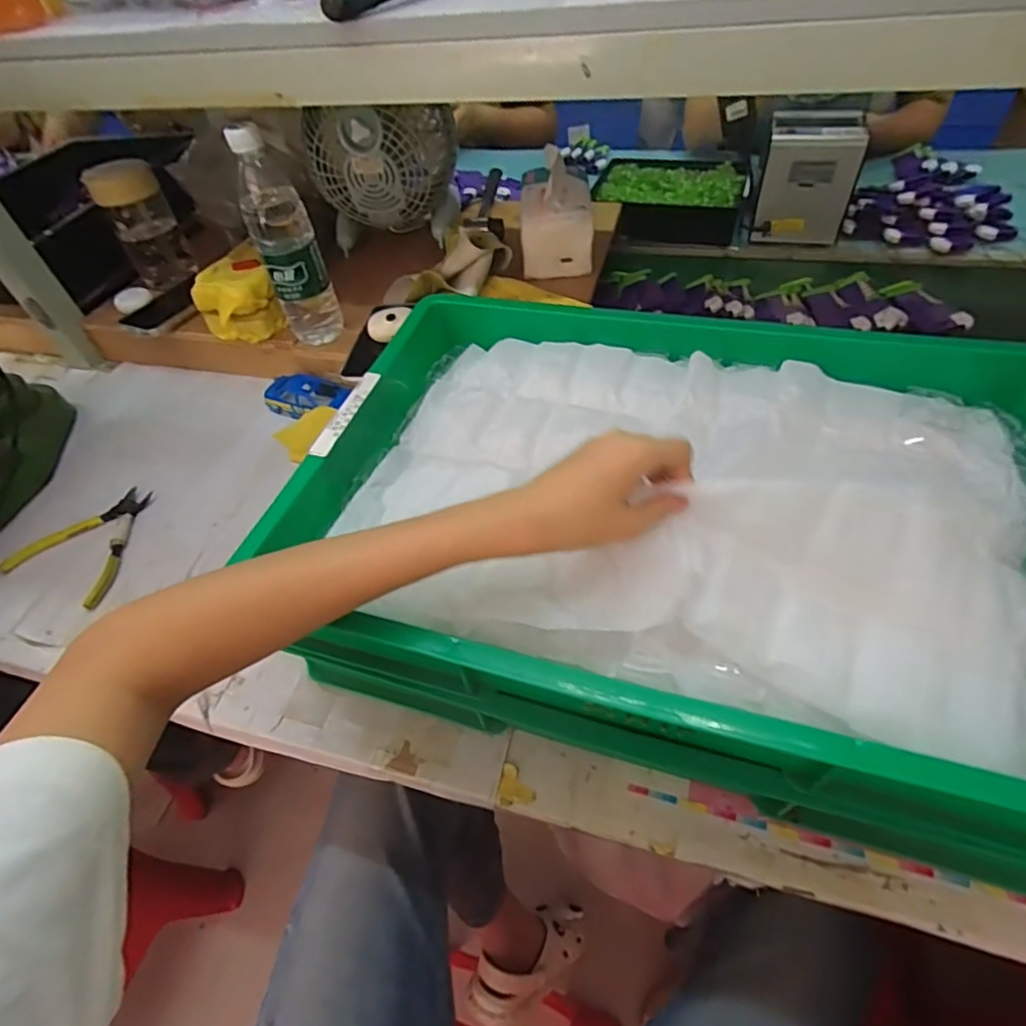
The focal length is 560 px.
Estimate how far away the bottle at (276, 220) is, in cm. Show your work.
Edge pixels: (238, 123), (327, 345)
Physical size ≈ 27.2 cm
Size in the image = √((327 - 238)² + (345 - 123)²) = 239 px
Distance = focal length · physical size / size in the image = 560 · 27.2 / 239 = 63.7 cm
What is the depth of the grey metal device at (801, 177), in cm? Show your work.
Edge pixels: (808, 109), (808, 245)
Physical size ≈ 20.2 cm
Size in the image = 245 - 109 = 136 px
Distance = focal length · physical size / size in the image = 560 · 20.2 / 136 = 83.2 cm
